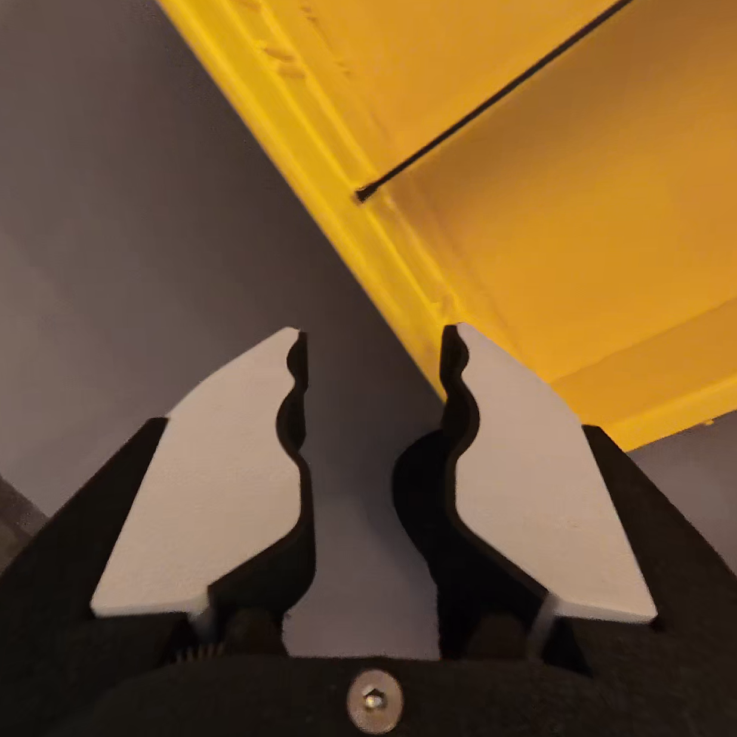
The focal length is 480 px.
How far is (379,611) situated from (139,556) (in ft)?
1.067

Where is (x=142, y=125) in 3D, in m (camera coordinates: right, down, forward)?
(-0.107, -0.115, 0.230)

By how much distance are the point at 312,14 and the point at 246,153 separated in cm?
6.3

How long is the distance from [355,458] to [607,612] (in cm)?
23.7

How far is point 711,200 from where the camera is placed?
0.197 meters

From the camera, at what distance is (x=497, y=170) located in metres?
0.208

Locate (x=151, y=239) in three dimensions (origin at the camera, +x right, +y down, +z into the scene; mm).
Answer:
(-114, -68, 256)

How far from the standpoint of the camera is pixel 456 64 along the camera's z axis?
193 millimetres

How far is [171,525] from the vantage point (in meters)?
0.073

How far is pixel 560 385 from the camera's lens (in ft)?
0.784

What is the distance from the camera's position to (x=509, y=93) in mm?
194

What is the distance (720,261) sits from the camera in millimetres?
207

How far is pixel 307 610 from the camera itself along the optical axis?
14.51 inches

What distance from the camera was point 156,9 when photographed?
206mm

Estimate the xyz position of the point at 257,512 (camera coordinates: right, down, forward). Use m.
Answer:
(-0.017, 0.022, 0.075)
